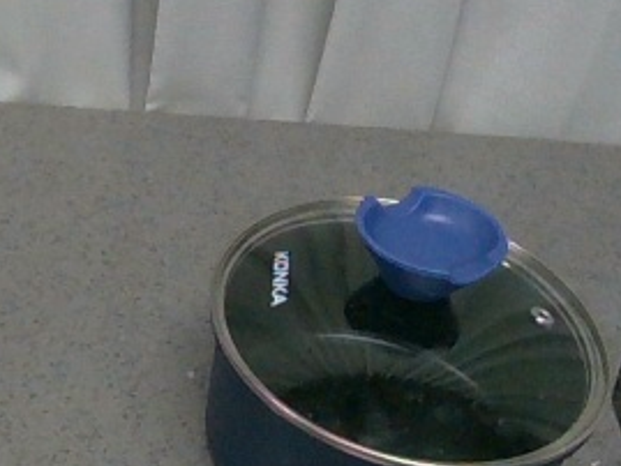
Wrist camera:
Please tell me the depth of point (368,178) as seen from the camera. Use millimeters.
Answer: 683 millimeters
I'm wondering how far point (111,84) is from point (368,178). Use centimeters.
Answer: 20.5 centimeters
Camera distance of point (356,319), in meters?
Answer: 0.411 meters
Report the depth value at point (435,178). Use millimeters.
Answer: 699 millimeters
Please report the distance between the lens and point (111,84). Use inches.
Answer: 27.2 inches
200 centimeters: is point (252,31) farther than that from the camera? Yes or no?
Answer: no
